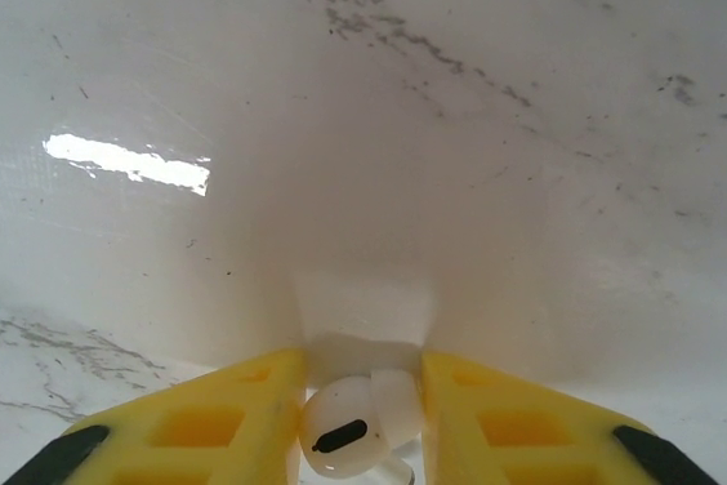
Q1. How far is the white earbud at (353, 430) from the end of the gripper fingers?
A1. 12 mm

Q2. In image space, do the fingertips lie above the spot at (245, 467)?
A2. yes

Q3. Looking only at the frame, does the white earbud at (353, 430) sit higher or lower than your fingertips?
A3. lower

